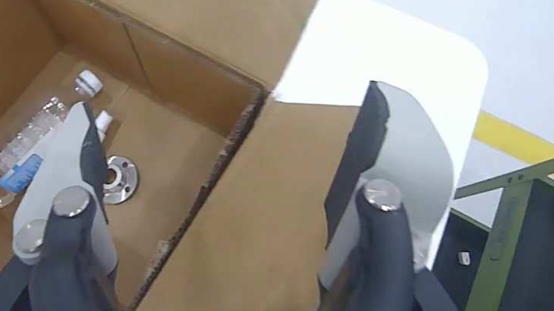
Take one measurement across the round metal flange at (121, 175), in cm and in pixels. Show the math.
Physical span ≈ 5.2 cm
Edges: (119, 203), (124, 156)
Span in pixels = sqrt((124 - 119)^2 + (203 - 156)^2) = 47 px
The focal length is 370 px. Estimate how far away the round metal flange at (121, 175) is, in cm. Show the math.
Distance from the camera = focal length * physical span / span in pixels = 370 * 5.2 / 47 = 40.9 cm
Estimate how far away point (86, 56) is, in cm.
48.5
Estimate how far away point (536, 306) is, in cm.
53.5
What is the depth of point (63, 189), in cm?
9.9
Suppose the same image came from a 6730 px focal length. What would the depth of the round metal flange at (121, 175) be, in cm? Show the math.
Distance from the camera = focal length * physical span / span in pixels = 6730 * 5.2 / 47 = 744.6 cm
